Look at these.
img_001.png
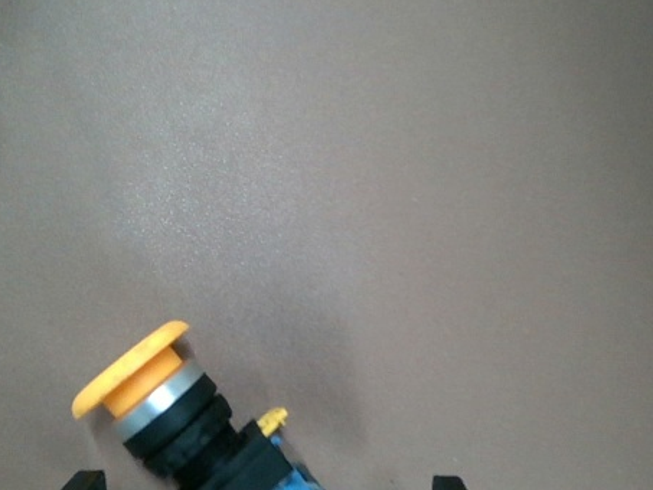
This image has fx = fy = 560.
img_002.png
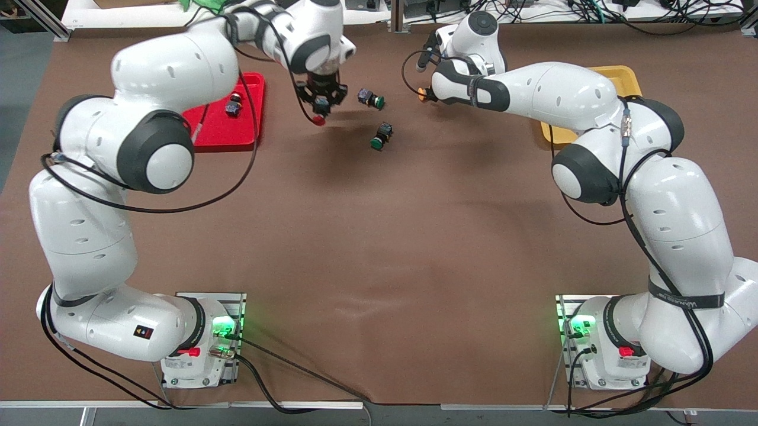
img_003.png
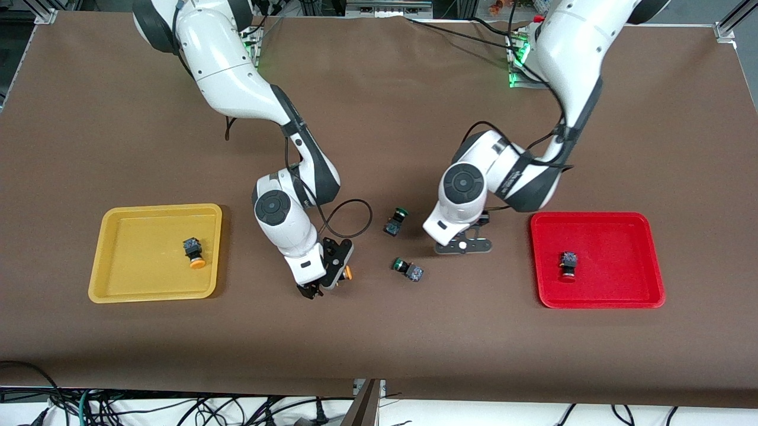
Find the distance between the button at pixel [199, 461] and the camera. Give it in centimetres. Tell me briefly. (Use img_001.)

It's roughly 14.0 centimeters from the lens.

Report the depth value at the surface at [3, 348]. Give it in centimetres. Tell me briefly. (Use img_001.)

About 16.2 centimeters from the camera.

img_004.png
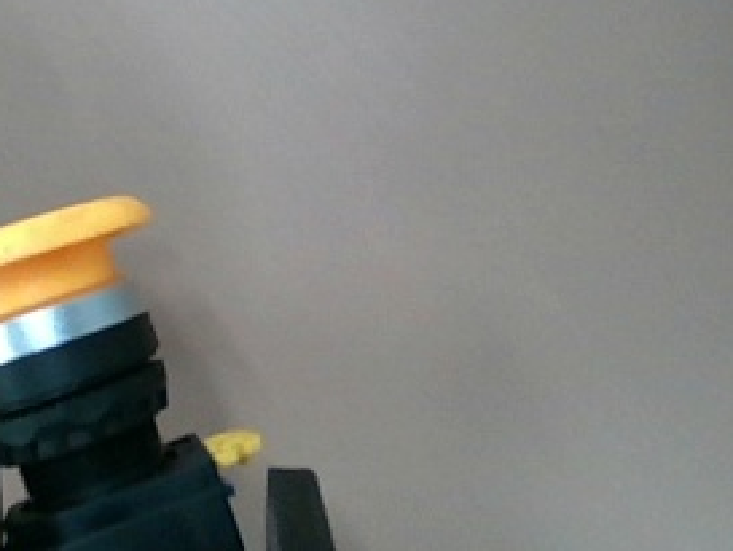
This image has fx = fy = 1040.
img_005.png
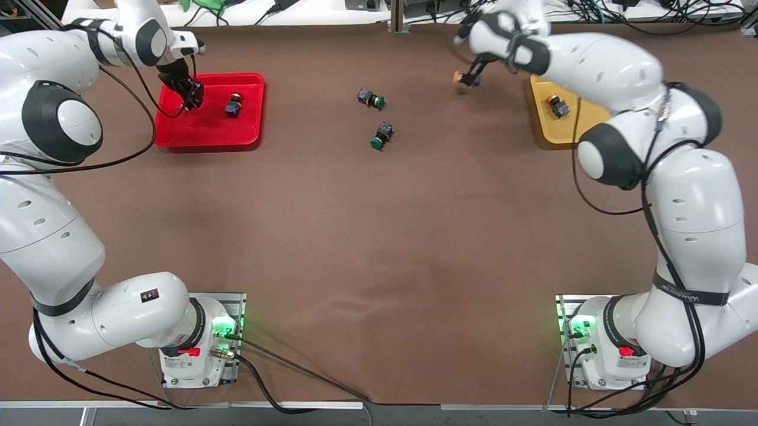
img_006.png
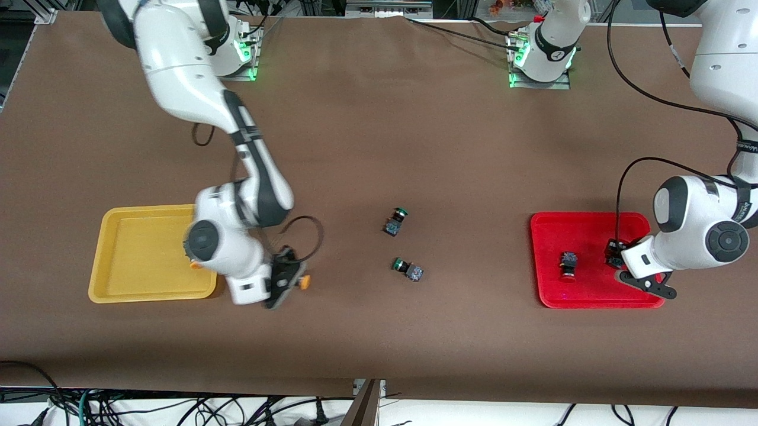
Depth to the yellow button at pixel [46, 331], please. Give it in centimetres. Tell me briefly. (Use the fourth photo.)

About 13.6 centimeters.

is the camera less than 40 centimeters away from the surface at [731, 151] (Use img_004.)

Yes

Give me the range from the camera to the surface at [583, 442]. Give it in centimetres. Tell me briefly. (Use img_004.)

22.3 centimeters from the camera.

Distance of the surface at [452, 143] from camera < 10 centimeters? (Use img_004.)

No

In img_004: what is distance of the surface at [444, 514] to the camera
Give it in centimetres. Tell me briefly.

Somewhere near 22.3 centimeters.

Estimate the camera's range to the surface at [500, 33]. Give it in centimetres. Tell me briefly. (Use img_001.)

Roughly 21.3 centimeters from the viewpoint.

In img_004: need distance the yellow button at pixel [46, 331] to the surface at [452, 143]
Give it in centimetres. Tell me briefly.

About 10.5 centimeters.

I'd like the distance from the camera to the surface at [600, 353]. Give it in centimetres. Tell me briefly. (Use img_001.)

I'd say 19.6 centimeters.

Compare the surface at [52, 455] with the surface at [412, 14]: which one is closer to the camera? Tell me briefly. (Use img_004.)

Closer: the surface at [52, 455]

